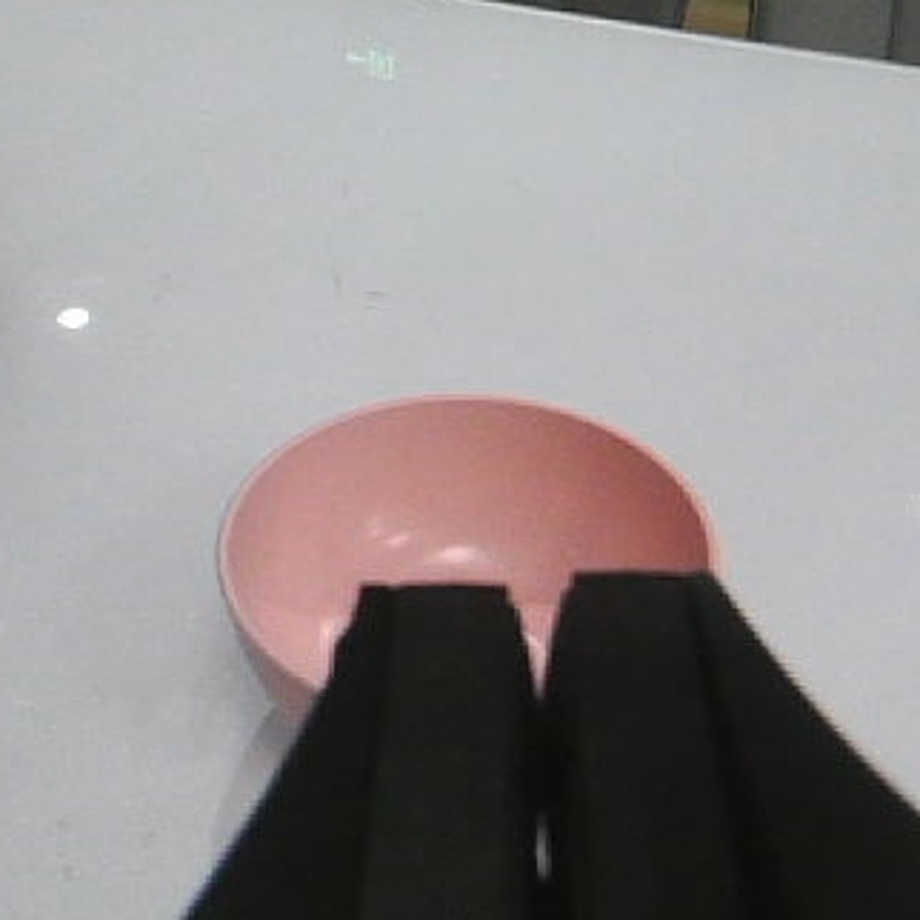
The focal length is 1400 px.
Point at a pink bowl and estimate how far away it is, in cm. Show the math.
Position in the image: (435, 490)
Edges: (221, 577), (694, 497)
Apparent span = sqrt((694 - 221)**2 + (577 - 497)**2) = 480 px
Actual span ~ 13.5 cm
Depth = focal length * actual span / apparent span = 1400 * 13.5 / 480 = 39.4 cm
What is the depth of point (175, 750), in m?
0.387
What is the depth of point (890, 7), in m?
1.264
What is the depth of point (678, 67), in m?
0.861
